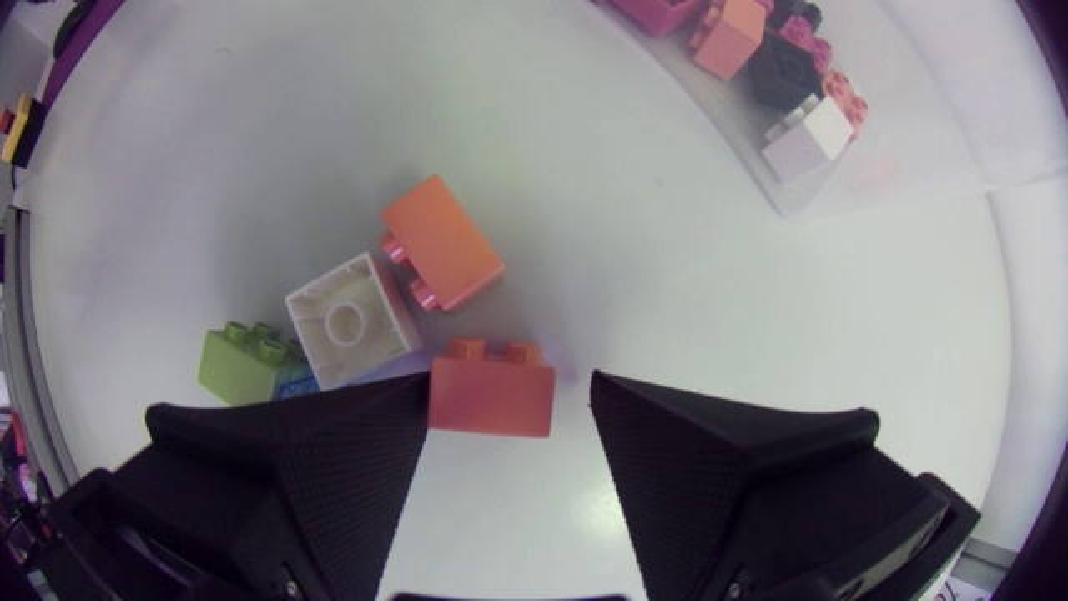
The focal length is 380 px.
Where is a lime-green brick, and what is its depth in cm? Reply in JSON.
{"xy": [242, 361], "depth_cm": 8.9}
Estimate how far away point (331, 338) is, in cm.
10.1
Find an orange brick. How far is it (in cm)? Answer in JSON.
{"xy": [444, 242], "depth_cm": 9.5}
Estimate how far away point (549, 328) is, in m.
0.125
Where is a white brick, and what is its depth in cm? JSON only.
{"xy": [349, 318], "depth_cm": 10.4}
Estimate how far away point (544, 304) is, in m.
0.126
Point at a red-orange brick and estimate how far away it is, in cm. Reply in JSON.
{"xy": [493, 389], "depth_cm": 9.3}
